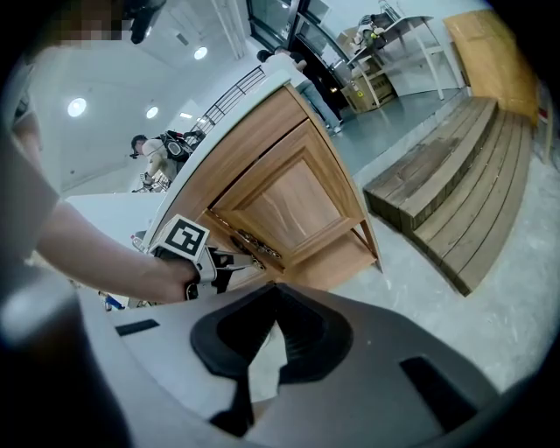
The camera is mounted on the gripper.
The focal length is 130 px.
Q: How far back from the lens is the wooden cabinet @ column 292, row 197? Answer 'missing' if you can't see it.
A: 28.9 cm.
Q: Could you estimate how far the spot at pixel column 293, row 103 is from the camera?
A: 18.9 cm.
